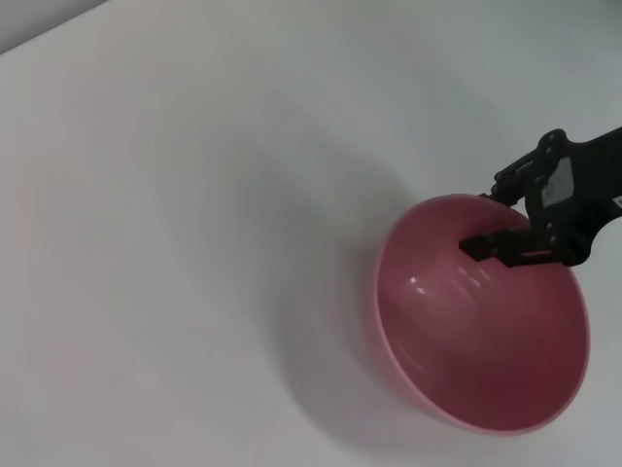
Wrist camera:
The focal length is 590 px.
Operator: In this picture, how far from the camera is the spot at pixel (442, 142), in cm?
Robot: 49.4 centimeters.
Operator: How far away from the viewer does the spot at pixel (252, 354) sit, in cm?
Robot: 41.5 centimeters.
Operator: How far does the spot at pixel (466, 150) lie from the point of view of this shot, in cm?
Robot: 49.8 centimeters.
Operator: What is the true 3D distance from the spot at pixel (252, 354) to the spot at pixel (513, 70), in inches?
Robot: 13.3 inches.
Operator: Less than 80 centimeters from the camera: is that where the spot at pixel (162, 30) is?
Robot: Yes.
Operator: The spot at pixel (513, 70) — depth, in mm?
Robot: 531 millimeters.
